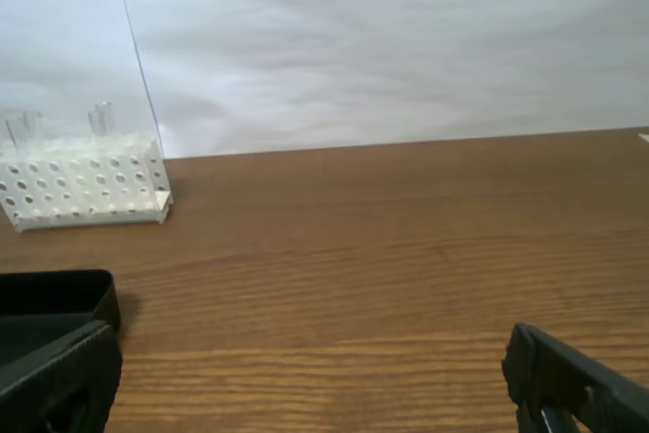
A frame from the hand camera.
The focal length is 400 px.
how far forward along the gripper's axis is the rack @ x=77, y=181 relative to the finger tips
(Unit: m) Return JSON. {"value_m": 0.337}
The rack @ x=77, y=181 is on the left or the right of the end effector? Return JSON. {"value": "left"}
